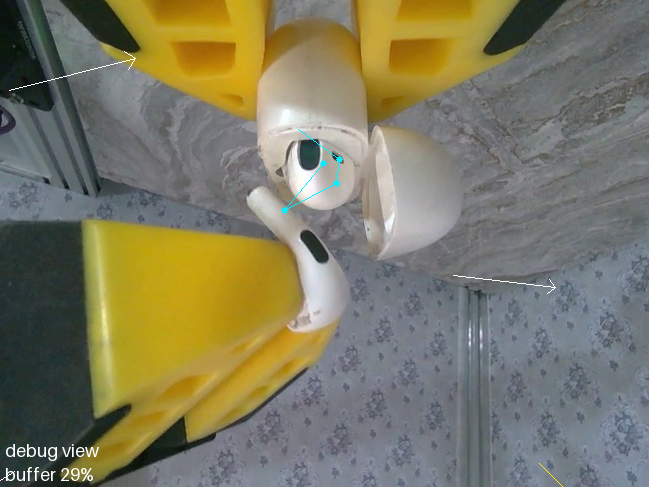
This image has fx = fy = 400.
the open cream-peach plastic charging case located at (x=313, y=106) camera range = 6.4 cm
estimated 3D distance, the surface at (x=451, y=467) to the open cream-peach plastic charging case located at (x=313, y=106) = 77.5 cm
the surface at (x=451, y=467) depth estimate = 68.1 cm
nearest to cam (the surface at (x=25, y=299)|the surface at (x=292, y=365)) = the surface at (x=25, y=299)
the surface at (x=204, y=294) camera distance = 7.1 cm
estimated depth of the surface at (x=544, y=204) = 47.5 cm
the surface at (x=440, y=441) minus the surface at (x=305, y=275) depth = 61.5 cm
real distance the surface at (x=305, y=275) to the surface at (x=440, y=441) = 73.6 cm
